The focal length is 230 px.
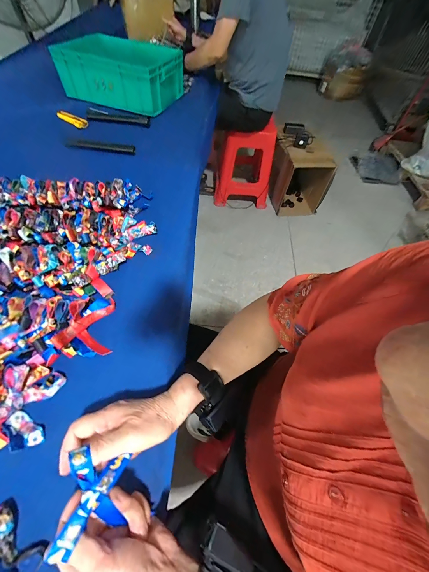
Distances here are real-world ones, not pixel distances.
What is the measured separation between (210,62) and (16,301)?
165.2cm

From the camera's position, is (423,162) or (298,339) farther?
(423,162)

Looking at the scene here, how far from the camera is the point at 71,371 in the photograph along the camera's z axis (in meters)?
0.378

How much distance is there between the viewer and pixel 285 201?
175.8cm

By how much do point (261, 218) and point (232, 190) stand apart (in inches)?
11.87

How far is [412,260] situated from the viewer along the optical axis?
20.6 cm

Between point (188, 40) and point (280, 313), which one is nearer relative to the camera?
point (280, 313)

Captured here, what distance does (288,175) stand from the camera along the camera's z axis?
5.249 ft

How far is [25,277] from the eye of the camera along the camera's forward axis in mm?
422

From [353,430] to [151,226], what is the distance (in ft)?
1.662

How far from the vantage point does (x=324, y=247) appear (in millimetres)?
1804

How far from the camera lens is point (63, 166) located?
4.936 feet

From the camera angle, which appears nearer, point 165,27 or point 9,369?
point 9,369

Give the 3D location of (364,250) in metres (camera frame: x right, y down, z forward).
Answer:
(1.178, -0.283, 1.798)

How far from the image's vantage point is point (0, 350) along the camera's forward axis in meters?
0.372

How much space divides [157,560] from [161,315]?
33.8 cm

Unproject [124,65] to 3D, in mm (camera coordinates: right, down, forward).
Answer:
(-309, -759, 790)

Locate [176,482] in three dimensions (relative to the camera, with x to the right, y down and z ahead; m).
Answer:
(-0.137, 0.718, 0.836)

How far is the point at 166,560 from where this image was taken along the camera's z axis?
23.7 centimetres

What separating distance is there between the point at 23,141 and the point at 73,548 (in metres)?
1.864

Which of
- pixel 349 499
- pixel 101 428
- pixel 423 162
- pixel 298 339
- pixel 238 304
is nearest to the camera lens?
pixel 349 499

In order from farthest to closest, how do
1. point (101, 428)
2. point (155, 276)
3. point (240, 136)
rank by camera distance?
1. point (240, 136)
2. point (155, 276)
3. point (101, 428)

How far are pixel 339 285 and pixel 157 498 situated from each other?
37.4 centimetres
